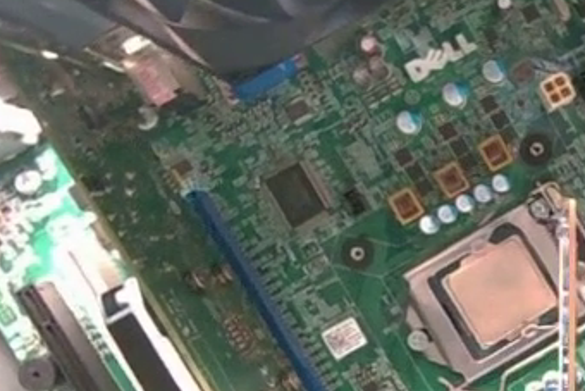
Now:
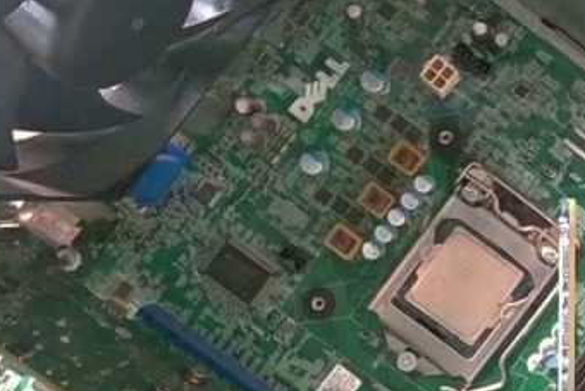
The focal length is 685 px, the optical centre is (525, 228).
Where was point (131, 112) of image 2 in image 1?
[285, 12]
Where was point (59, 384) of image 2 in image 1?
[116, 233]
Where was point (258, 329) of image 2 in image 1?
[292, 255]
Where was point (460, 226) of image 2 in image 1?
[518, 235]
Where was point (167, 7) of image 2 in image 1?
out of view
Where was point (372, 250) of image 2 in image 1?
[429, 225]
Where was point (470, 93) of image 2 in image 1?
[575, 118]
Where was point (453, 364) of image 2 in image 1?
[459, 360]
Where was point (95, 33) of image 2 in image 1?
out of view
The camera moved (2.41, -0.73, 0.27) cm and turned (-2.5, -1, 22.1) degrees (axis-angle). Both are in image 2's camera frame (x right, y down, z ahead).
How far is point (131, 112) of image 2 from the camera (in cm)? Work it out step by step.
Same point in image 1: (285, 12)
Lens distortion: small
With the camera's turn undone = (285, 12) rotated by (2.5, 1, -22.1) degrees = (226, 86)
Parallax in x = 226 - 131 = 95 px
Pixels from centre = 226 - 525 = -299 px
Depth = (focal length · move right - pixels from centre · move ahead) / parallax = (685 · 2.41 - (-299) · 0.27) / 95 = (1650.85 - (-80.73)) / 95 = 1731.58 / 95 = 18.2 cm
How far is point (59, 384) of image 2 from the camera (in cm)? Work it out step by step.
Same point in image 1: (116, 233)
Lens distortion: too large to triangulate
Depth by eye ≈ 16.9 cm
